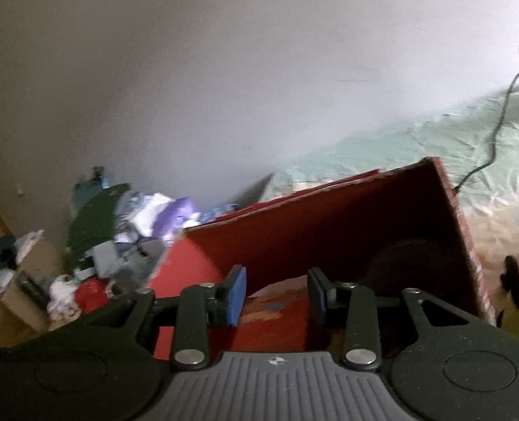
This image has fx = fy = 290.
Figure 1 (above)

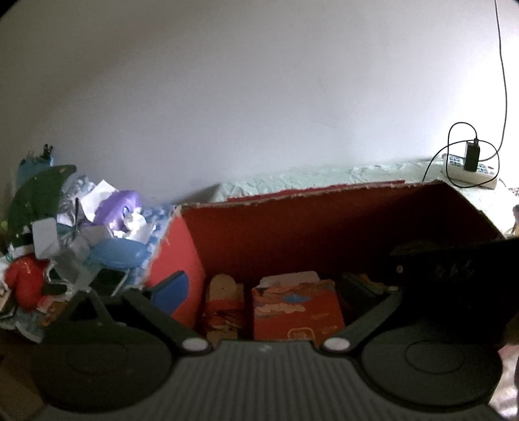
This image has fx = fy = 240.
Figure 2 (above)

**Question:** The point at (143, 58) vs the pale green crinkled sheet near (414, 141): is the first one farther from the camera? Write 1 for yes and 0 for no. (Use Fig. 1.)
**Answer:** 1

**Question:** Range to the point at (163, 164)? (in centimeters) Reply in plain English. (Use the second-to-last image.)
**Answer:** That's 79.2 centimetres.

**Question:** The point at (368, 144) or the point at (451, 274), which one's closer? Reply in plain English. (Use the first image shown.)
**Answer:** The point at (451, 274) is closer.

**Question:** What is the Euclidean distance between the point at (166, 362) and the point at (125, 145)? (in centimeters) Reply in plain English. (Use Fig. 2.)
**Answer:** About 65.7 centimetres apart.

